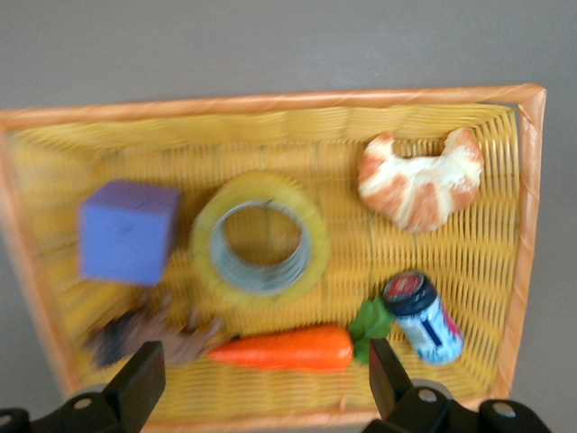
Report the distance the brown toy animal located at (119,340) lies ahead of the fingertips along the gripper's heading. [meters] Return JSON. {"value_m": 0.13}
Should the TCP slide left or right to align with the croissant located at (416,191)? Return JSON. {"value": "right"}
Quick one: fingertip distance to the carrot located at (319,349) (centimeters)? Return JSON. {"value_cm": 19}
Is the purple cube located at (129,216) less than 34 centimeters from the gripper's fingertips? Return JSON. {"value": true}
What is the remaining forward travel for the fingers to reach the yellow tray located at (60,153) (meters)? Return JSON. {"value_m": 0.12}
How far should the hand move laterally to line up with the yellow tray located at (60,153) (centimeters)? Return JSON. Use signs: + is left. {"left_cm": 17}
